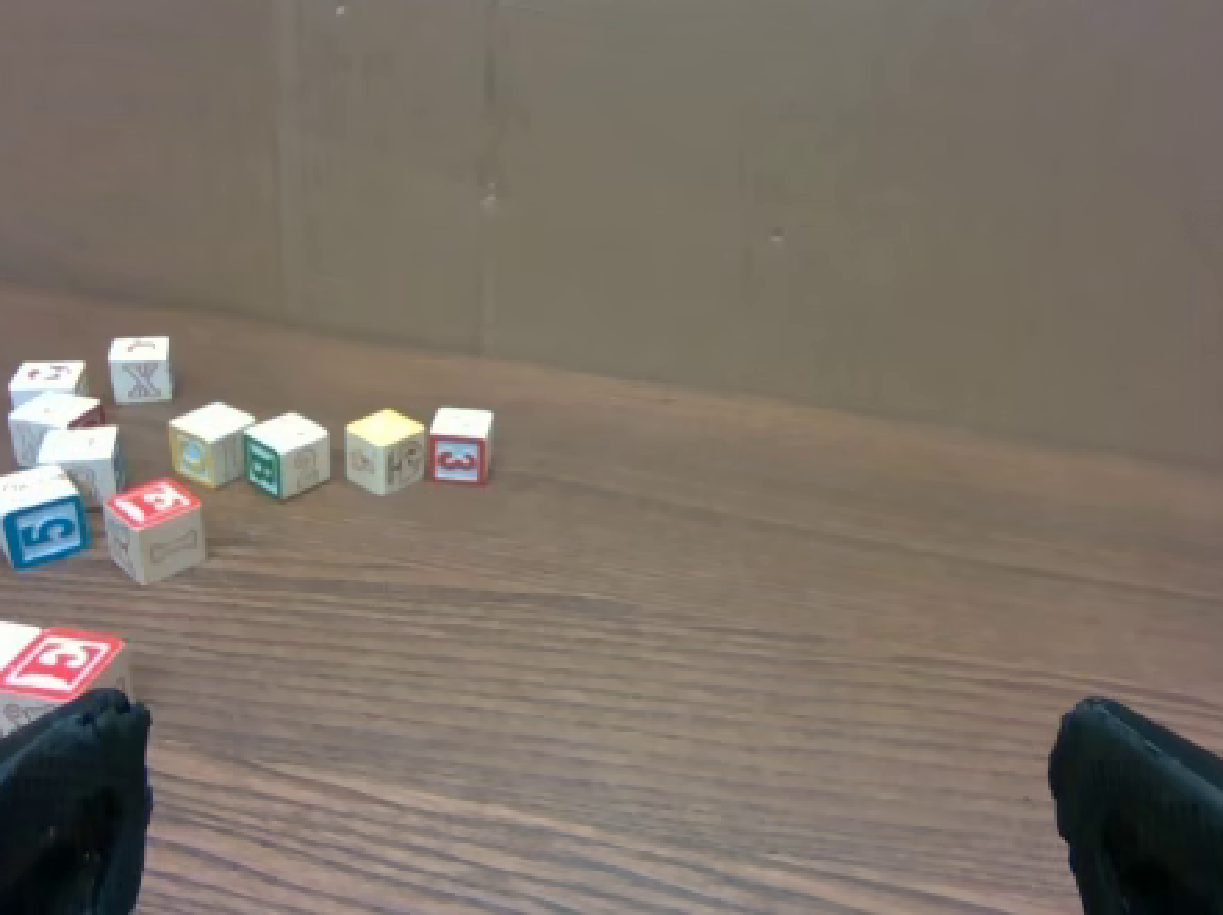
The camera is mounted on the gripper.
* **width (the yellow-faced cube at pixel <384, 439>):** 4 cm
* **est. distance the yellow-faced cube at pixel <384, 439> to the red-faced cube at pixel <461, 425>:** 4 cm
